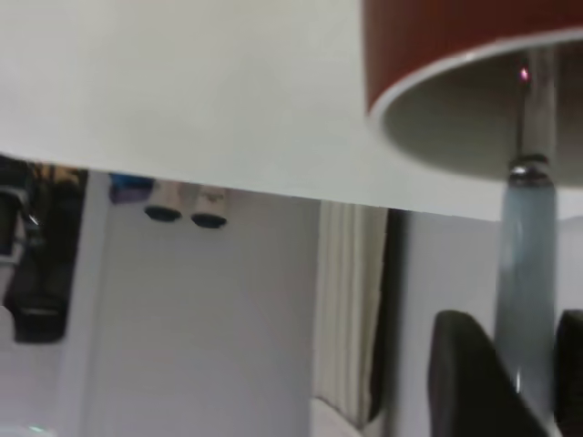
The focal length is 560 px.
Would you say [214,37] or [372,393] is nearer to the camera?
[214,37]

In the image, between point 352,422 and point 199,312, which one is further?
point 199,312

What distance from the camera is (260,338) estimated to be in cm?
130.5

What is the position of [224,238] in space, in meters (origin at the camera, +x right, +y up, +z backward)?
(-0.175, -0.033, -1.337)

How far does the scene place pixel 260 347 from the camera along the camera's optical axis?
1.301 metres

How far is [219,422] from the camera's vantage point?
127.0 centimetres

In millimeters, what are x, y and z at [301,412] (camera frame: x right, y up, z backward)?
(10, -431, -1283)

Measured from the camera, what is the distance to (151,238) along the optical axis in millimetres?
1331

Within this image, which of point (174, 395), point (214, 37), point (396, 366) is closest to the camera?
point (214, 37)

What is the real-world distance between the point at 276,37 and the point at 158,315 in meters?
1.107

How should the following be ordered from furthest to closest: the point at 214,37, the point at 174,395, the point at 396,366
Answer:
the point at 174,395 → the point at 396,366 → the point at 214,37

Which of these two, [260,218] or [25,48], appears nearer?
[25,48]

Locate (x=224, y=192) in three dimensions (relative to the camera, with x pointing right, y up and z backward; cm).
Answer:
(-17.3, 7.7, -131.5)

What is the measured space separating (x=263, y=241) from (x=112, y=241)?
1.171ft

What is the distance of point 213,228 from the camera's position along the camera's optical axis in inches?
52.59

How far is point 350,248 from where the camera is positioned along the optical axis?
1.104m

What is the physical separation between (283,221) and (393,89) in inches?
49.87

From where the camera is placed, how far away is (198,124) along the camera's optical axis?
400 millimetres

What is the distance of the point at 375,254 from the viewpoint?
1085 mm

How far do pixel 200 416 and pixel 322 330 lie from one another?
0.359m

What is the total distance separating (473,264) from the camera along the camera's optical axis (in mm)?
760

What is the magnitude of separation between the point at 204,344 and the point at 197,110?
39.22 inches

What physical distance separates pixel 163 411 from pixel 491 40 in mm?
1319
